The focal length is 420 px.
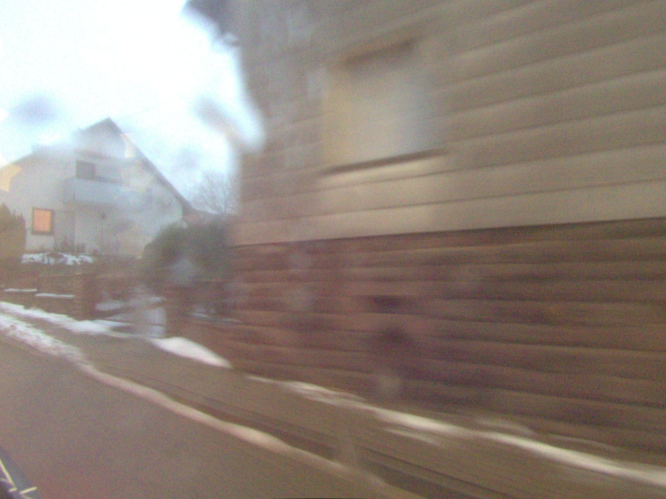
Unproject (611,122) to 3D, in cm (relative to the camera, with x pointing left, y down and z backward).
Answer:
(-217, -97, -329)

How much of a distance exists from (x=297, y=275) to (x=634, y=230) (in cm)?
311

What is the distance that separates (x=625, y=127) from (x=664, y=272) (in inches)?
43.3

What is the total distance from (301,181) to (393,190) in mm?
1137

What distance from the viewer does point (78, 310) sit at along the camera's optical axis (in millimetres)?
9253

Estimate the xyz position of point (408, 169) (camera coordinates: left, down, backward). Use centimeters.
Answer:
(-75, -76, -412)

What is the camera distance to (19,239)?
1543 centimetres

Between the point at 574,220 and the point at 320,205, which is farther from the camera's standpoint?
the point at 320,205

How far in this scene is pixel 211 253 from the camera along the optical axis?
649 inches

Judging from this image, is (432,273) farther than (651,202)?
Yes

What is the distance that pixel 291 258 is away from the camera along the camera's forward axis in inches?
189

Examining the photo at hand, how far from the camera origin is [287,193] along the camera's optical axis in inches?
190

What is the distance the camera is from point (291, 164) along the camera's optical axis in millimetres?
4779

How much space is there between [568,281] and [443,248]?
1043mm

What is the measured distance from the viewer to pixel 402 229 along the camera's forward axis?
13.5 ft

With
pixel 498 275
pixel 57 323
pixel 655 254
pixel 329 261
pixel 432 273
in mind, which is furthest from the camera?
pixel 57 323

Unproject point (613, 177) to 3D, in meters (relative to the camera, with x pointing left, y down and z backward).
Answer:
(-2.19, -0.55, -3.30)

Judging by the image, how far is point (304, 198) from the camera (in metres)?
4.69

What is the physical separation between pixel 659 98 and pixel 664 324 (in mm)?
1619

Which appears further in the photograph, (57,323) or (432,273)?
(57,323)

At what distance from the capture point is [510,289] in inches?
142

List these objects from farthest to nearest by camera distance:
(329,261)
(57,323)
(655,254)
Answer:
(57,323) → (329,261) → (655,254)

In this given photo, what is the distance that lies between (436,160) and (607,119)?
1358mm
